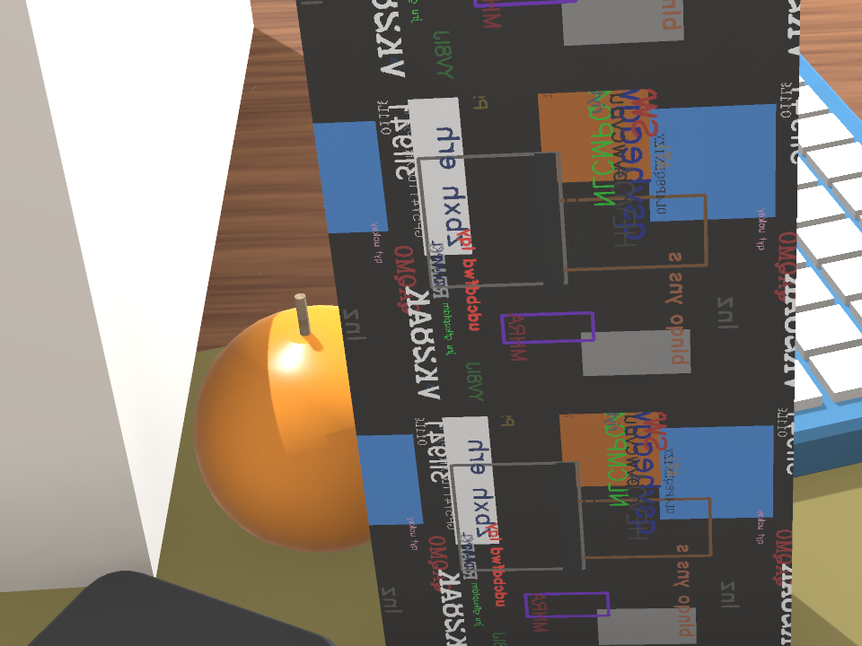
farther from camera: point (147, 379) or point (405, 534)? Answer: point (147, 379)
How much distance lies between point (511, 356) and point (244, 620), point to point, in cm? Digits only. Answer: 10.9
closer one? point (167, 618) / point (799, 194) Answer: point (167, 618)
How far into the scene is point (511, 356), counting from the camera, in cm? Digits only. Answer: 38.0
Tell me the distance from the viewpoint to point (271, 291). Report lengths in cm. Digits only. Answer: 57.7
